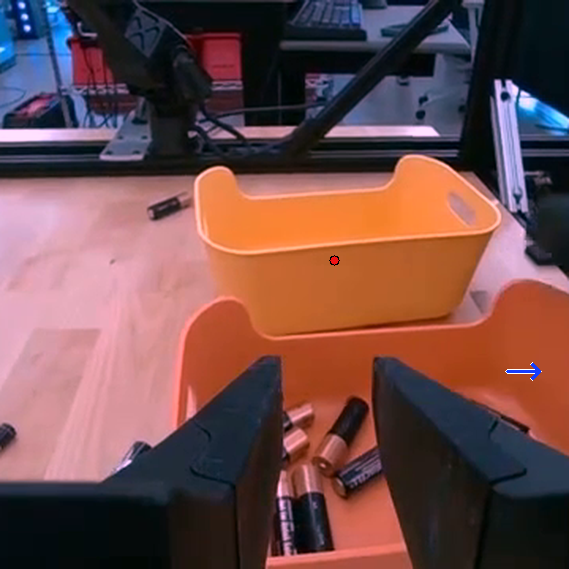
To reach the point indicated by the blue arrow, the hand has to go right.
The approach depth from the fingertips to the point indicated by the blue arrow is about 15.4 cm.
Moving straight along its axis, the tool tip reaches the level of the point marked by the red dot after 20.9 cm.
